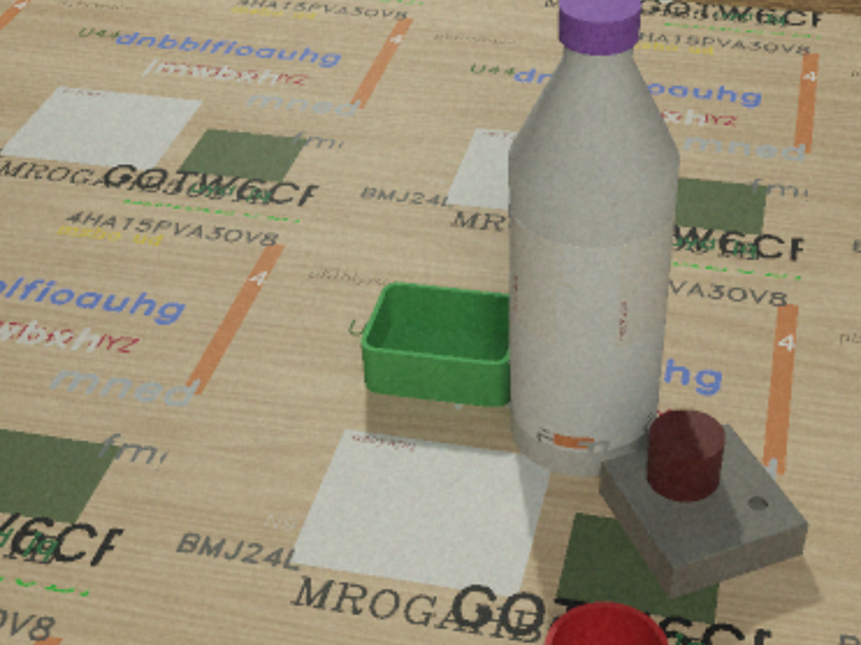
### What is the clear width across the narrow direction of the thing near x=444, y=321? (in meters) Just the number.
0.050

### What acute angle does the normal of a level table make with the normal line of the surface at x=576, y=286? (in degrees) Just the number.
90

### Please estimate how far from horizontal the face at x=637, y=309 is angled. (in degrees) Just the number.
90

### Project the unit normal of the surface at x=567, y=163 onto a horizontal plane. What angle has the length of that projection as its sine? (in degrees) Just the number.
63

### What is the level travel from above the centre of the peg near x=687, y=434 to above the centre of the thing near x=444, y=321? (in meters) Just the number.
0.143

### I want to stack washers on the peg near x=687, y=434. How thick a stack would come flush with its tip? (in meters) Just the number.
0.024

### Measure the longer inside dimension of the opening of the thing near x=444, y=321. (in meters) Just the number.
0.067

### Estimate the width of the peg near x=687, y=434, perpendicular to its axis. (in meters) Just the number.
0.031

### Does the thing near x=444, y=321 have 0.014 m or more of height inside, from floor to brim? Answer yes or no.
yes

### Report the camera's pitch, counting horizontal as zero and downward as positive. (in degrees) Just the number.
38

